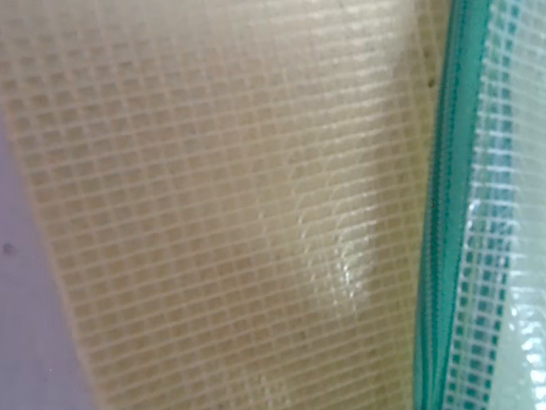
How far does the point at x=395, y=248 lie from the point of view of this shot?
4 inches
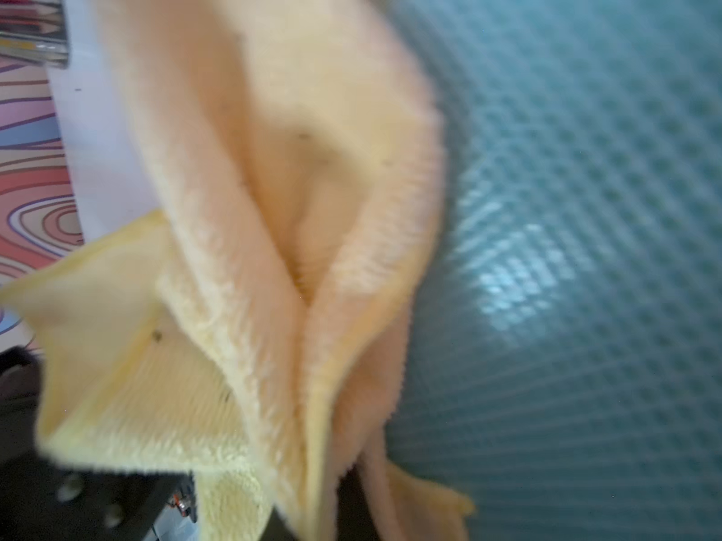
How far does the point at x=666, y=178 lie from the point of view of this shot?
2 inches
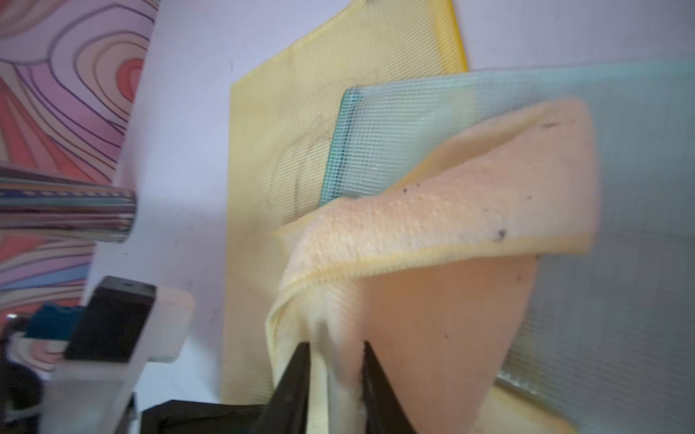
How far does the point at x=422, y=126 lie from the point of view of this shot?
6 inches
